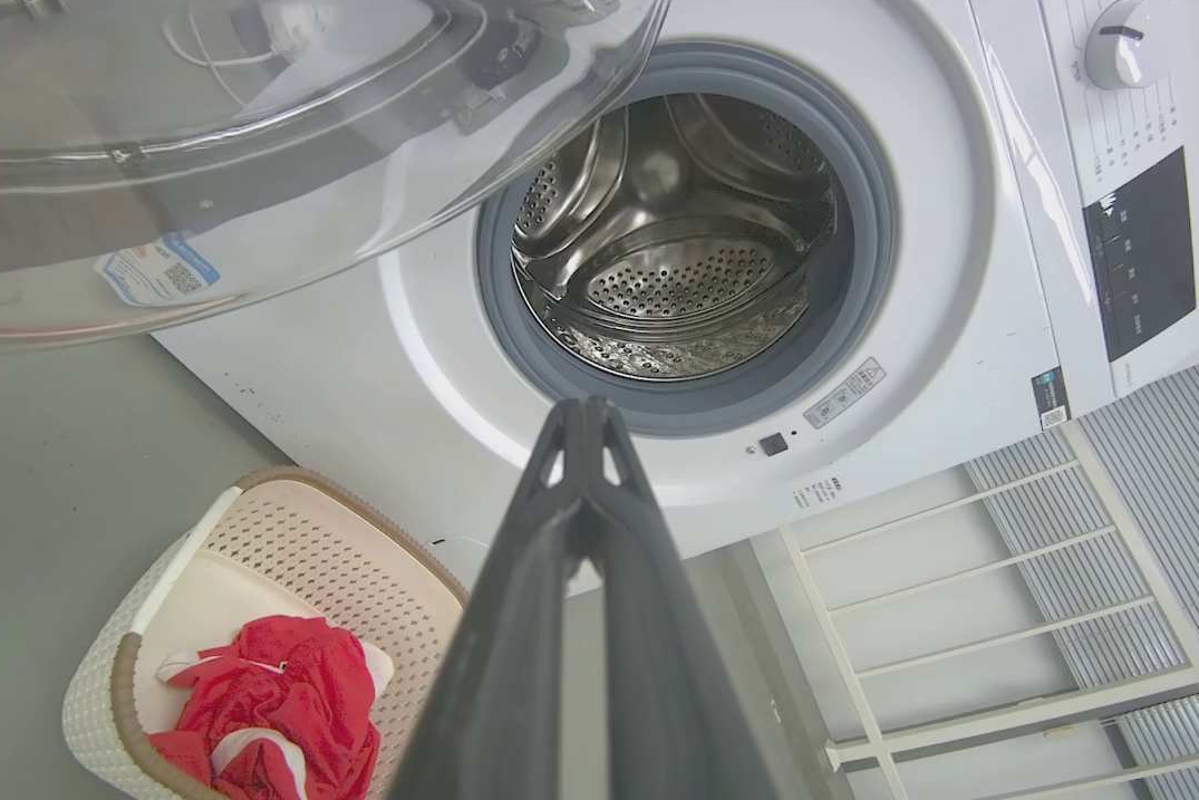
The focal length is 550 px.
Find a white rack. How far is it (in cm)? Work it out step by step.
Pixel: (1035, 714)
Endpoints: (861, 724), (1180, 607)
Size in pixels = √((1180 − 861)² + (724 − 607)²) = 340 px
Physical size ≈ 92.1 cm
Depth = focal length × physical size / size in pixels = 550 × 92.1 / 340 = 149.0 cm
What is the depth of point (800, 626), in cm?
190.1
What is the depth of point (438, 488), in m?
0.612
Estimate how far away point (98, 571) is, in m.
0.437
